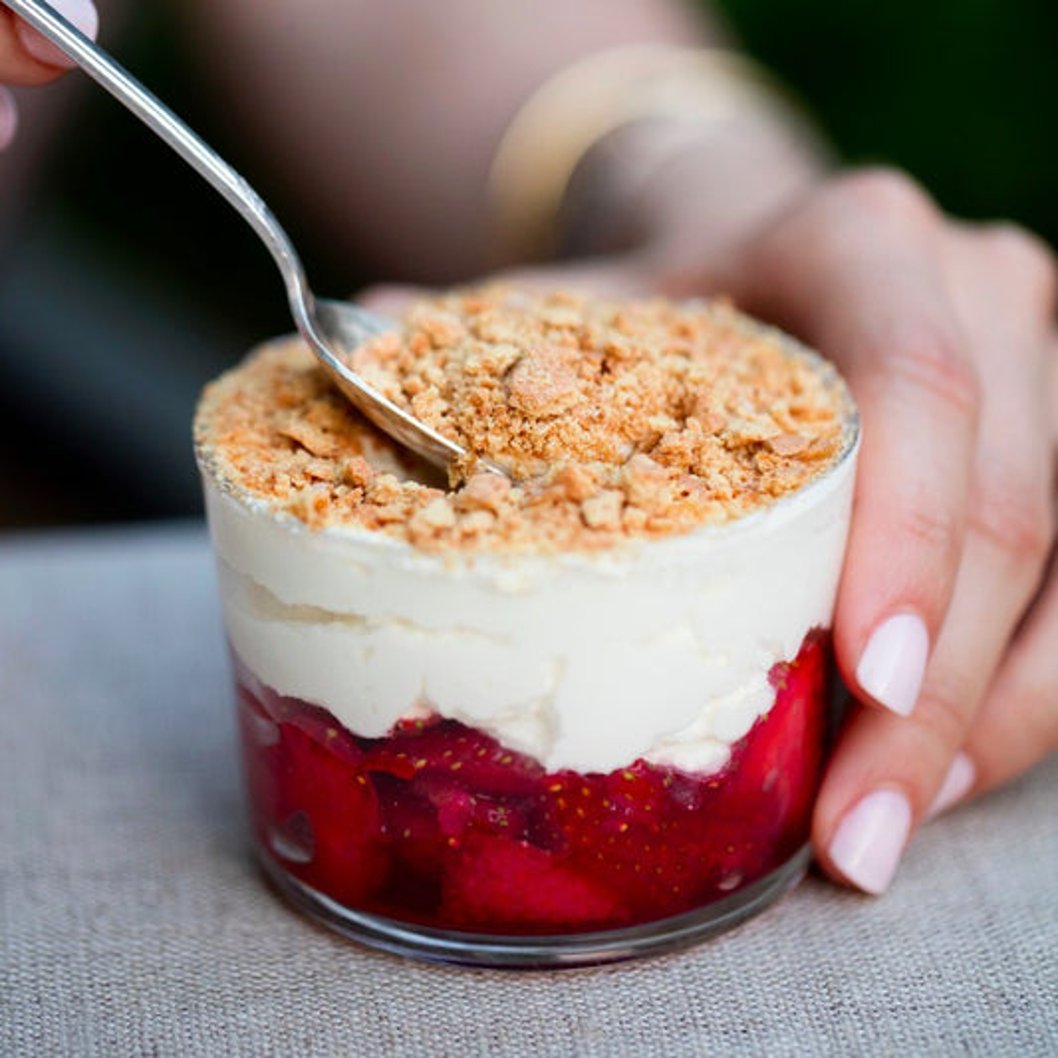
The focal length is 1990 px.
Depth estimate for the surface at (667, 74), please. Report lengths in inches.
15.5
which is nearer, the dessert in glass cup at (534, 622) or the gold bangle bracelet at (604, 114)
dessert in glass cup
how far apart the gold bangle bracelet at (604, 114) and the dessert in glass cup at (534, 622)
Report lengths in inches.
8.5
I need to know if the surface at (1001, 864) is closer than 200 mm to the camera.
no
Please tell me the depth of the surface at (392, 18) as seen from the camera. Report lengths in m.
0.445
